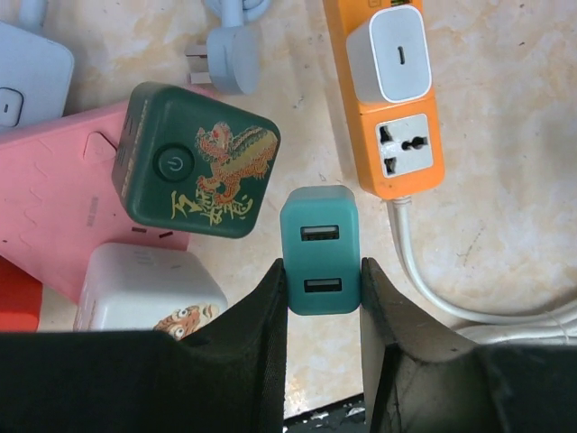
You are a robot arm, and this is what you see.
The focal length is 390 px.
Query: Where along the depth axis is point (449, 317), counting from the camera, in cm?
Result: 30cm
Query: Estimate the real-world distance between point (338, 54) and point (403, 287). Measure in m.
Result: 0.17m
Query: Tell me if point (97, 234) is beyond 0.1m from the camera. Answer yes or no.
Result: Yes
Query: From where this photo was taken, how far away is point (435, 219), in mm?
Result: 281mm
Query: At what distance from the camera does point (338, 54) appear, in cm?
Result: 23cm
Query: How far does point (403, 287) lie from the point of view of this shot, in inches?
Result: 12in
